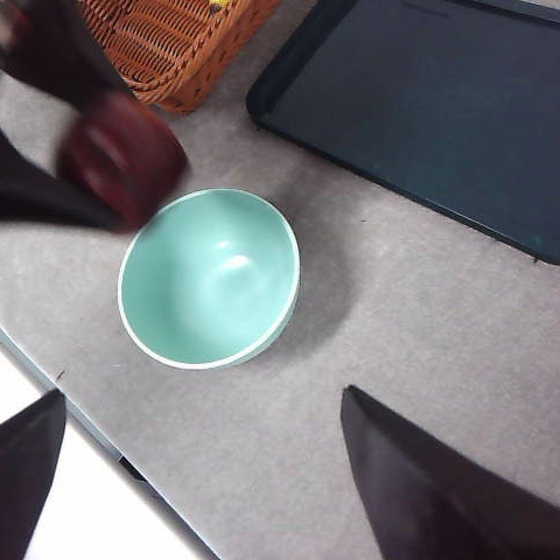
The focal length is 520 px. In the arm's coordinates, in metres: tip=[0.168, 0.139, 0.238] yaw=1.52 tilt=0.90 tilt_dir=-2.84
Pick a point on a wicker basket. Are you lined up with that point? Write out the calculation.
Wicker basket: at (172, 47)
Going straight down, the gripper lands at: (348, 485)
Gap right in the image: about -0.110 m
Gap up in the image: about 0.366 m
Image right, in the arm's axes = (cos(yaw), sin(yaw)) = (cos(1.52), sin(1.52)) = (0.051, 0.999)
Image up, in the arm's axes = (-sin(yaw), cos(yaw)) = (-0.999, 0.051)
Move = gap right * image right + gap up * image up = -0.110 * (0.051, 0.999) + 0.366 * (-0.999, 0.051) = (-0.371, -0.091) m
Target = tip + move = (0.168, 0.139) + (-0.371, -0.091) = (-0.203, 0.048) m
Distance to move = sqrt((-0.371)^2 + (-0.091)^2) = 0.382 m
Lined up (within 0.02 m)? 0.382 >= 0.02, so no
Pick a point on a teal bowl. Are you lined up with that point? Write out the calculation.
Teal bowl: at (210, 274)
Going straight down, the gripper lands at: (348, 485)
Gap right in the image: about -0.077 m
Gap up in the image: about 0.139 m
Image right, in the arm's axes = (cos(yaw), sin(yaw)) = (cos(1.52), sin(1.52)) = (0.051, 0.999)
Image up, in the arm's axes = (-sin(yaw), cos(yaw)) = (-0.999, 0.051)
Move = gap right * image right + gap up * image up = -0.077 * (0.051, 0.999) + 0.139 * (-0.999, 0.051) = (-0.143, -0.070) m
Target = tip + move = (0.168, 0.139) + (-0.143, -0.070) = (0.025, 0.069) m
Distance to move = sqrt((-0.143)^2 + (-0.070)^2) = 0.159 m
Lined up (within 0.02 m)? 0.159 >= 0.02, so no
